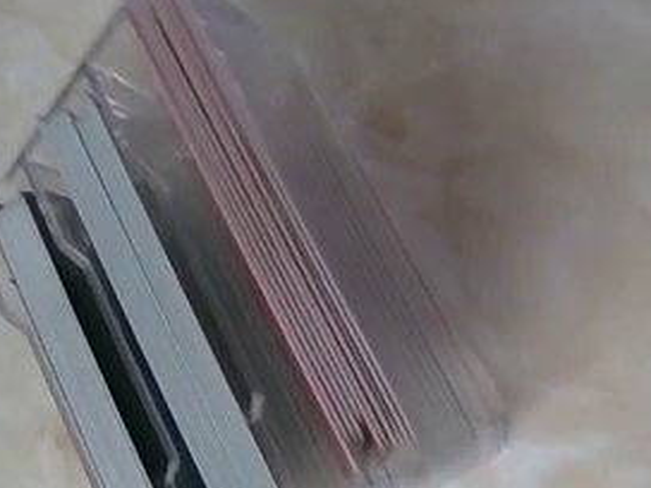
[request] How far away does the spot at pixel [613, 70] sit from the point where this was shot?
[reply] approx. 18.7 cm
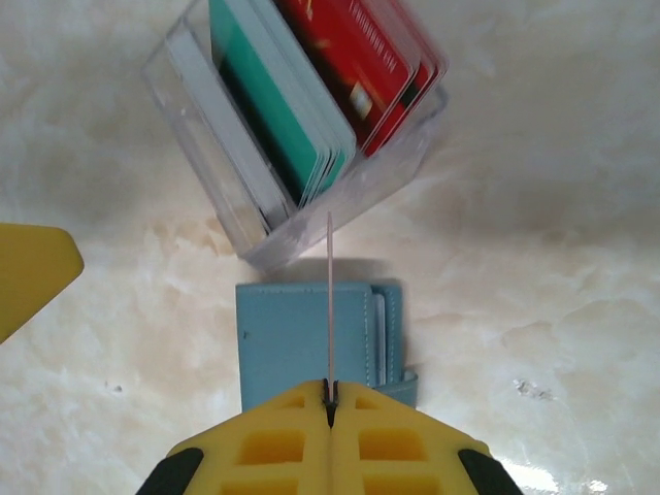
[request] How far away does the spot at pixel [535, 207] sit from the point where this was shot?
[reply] approx. 17.8 cm
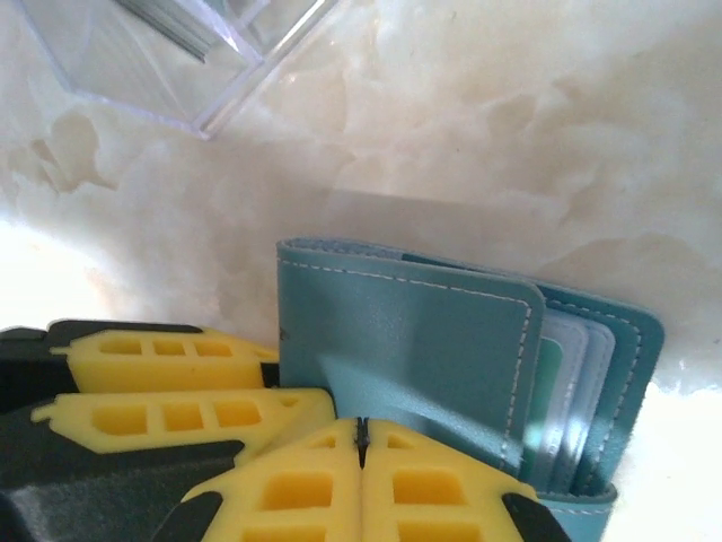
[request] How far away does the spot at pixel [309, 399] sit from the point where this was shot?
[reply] approx. 11.1 cm
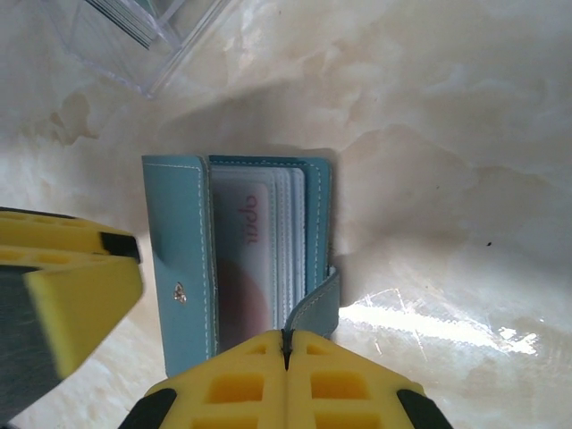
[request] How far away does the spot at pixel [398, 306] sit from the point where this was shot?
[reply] approx. 13.0 cm
